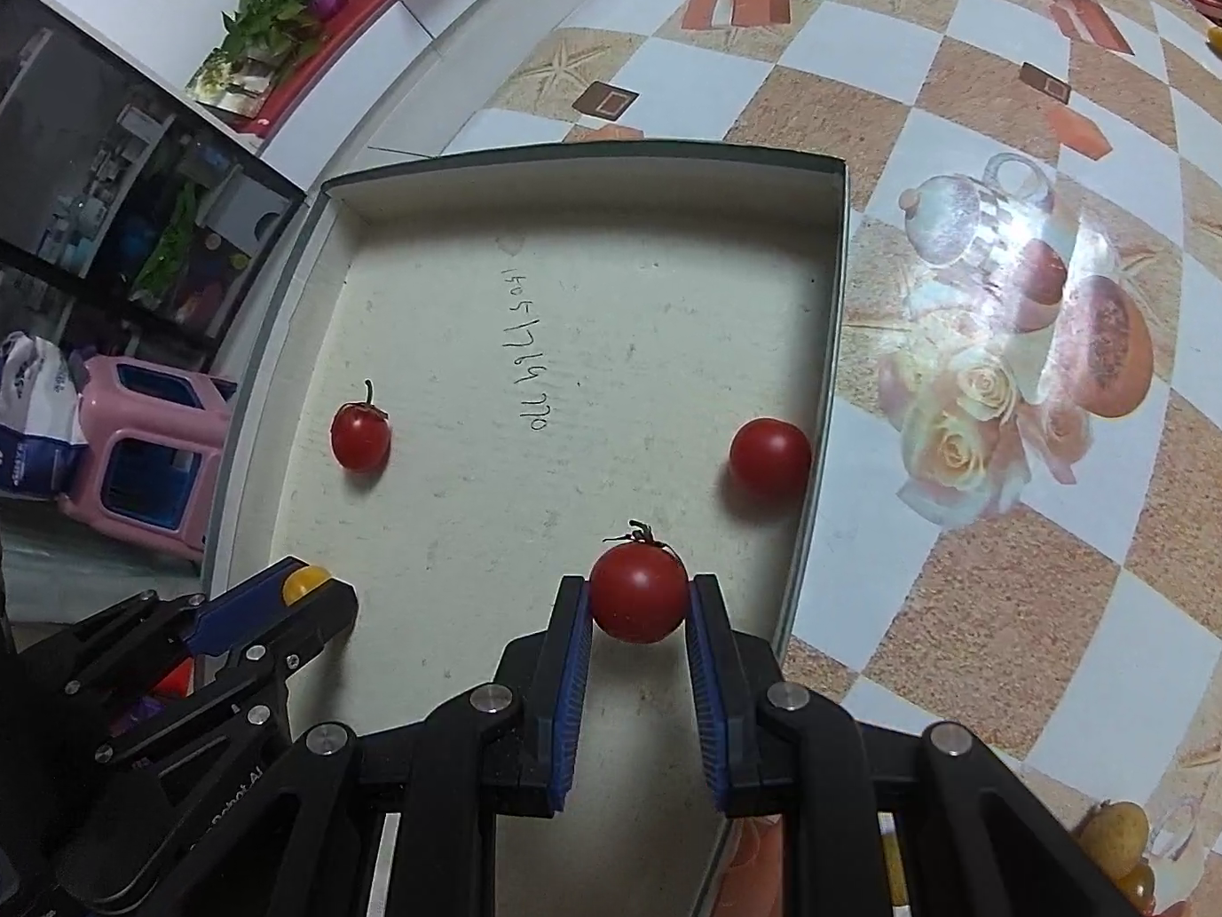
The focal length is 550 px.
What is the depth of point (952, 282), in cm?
14.8
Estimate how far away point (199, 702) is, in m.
0.10
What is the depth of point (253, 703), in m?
0.11
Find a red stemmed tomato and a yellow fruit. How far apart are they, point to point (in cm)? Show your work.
Red stemmed tomato: at (641, 578), depth ≈ 11.2 cm
Yellow fruit: at (301, 581), depth ≈ 16.6 cm
Offset in the image plane ≈ 12.3 cm
Depth offset = 16.6 - 11.2 = 5.4 cm
Straight-line distance = √(offset in the image plane² + depth offset²) = √(12.3² + 5.4²) = 13.4 cm
